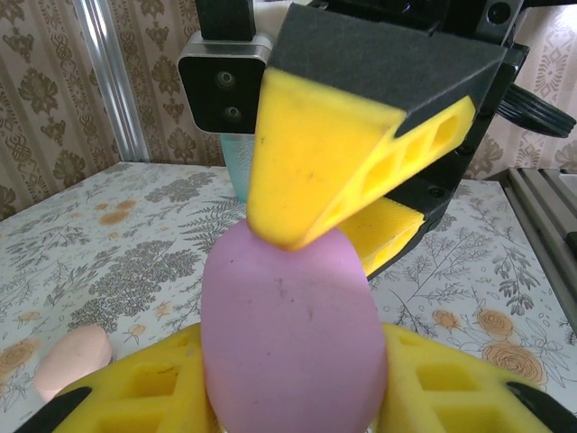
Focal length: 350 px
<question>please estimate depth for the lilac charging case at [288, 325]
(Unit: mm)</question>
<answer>73 mm</answer>
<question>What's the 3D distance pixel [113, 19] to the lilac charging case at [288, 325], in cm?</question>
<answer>76.7 cm</answer>
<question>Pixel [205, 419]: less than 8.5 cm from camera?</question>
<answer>yes</answer>
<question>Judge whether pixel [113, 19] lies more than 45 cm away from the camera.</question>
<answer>yes</answer>
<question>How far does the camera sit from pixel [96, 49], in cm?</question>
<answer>65.4 cm</answer>
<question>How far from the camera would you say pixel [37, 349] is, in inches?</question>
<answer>11.6 in</answer>
